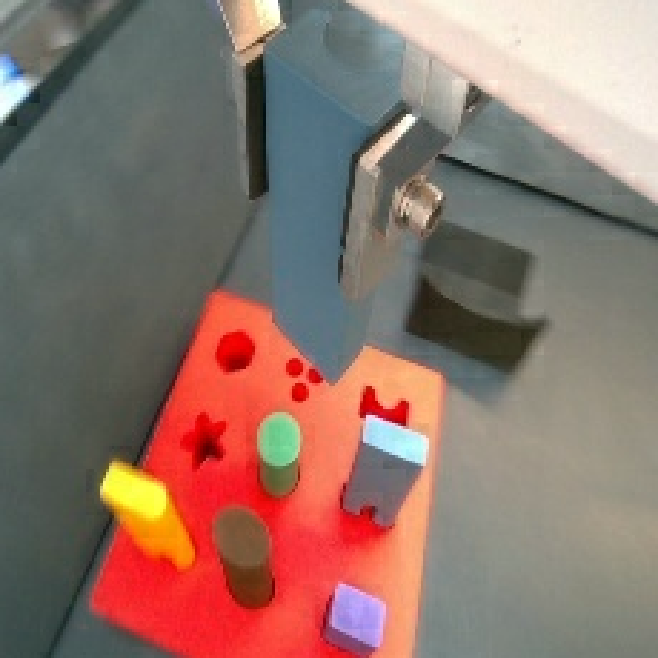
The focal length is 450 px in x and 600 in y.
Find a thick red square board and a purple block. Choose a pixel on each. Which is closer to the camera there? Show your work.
Thick red square board: pixel (316, 547), depth: about 34.3 cm
Purple block: pixel (356, 619), depth: about 27.6 cm
Comparison: 27.6 < 34.3
Closer: purple block
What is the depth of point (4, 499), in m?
0.337
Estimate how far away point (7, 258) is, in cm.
35.6
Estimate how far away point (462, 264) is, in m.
0.515
